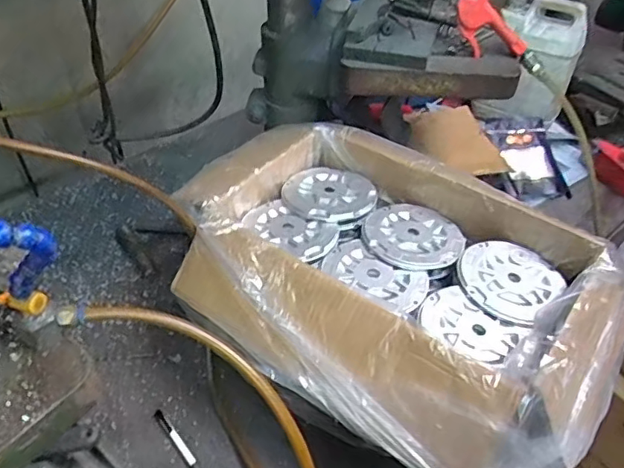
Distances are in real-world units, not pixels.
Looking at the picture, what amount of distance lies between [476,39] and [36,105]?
0.850 m

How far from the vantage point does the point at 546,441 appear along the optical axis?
539mm

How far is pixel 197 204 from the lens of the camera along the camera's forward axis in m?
0.730

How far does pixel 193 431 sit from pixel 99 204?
51.0 cm

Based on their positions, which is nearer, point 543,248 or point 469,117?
point 543,248

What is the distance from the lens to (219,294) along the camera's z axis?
2.257 ft

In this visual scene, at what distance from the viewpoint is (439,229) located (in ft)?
2.544

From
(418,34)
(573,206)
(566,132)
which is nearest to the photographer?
(418,34)

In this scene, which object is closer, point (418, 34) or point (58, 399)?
point (58, 399)

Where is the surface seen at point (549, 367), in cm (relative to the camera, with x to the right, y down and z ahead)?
(23.2, 13.0, 54.6)

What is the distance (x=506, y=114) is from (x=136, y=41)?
31.79 inches

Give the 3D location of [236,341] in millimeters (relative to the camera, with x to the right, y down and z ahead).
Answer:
(-91, 130, 673)

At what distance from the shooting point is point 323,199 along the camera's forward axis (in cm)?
80.6

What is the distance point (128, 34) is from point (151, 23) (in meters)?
0.058

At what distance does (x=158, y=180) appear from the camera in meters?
1.143

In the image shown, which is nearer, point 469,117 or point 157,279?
point 157,279

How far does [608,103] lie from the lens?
4.689 ft

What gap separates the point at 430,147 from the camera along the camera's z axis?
1090 mm

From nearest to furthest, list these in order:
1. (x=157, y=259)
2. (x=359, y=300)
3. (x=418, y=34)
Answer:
(x=359, y=300), (x=418, y=34), (x=157, y=259)

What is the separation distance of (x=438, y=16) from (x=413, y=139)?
28.5cm

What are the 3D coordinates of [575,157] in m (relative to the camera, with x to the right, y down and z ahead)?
(0.539, -0.156, 1.139)

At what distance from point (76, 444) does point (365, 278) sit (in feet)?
1.231

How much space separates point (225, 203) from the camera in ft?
2.452
